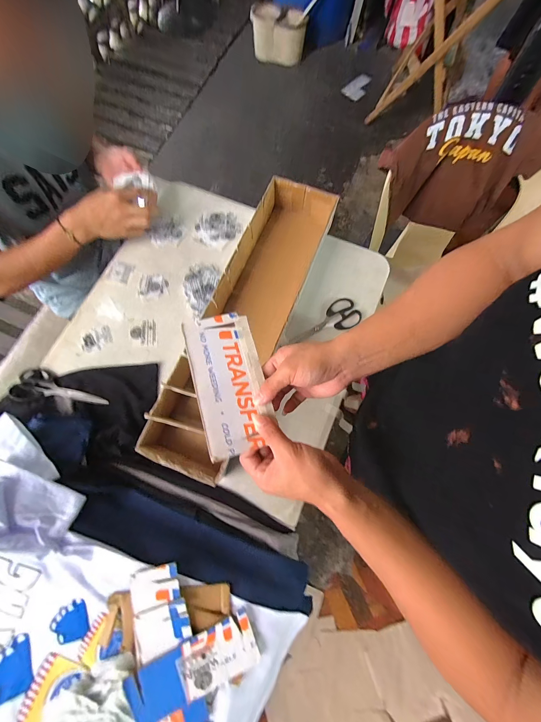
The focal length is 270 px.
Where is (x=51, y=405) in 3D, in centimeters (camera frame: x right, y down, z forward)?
(-42.6, 8.6, 52.5)

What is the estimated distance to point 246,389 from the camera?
340 mm

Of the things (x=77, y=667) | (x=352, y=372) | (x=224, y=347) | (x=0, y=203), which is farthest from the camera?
(x=0, y=203)

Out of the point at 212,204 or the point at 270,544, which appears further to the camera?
the point at 212,204

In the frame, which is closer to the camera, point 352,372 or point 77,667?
point 352,372

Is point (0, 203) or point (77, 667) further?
point (0, 203)

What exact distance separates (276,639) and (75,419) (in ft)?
1.631

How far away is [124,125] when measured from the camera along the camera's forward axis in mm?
1946

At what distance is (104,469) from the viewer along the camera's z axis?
0.490 metres

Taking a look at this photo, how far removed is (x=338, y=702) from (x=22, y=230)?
1.885 meters

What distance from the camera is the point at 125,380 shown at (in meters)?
0.556

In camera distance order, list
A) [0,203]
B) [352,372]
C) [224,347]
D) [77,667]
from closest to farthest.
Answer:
[352,372] → [224,347] → [77,667] → [0,203]

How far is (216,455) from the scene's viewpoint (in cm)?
30.4

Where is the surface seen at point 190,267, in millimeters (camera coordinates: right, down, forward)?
(-183, -213, 617)

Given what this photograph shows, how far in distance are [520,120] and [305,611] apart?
120.6cm

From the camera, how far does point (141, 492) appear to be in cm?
48.5

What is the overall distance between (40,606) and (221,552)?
0.274m

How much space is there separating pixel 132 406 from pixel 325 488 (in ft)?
1.350

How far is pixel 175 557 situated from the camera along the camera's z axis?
0.430m

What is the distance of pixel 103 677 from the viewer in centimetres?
38.7

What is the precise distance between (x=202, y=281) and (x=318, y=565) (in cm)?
124.9

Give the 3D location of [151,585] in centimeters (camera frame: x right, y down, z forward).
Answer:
(-17.7, 33.5, 40.3)

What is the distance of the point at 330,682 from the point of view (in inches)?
42.06
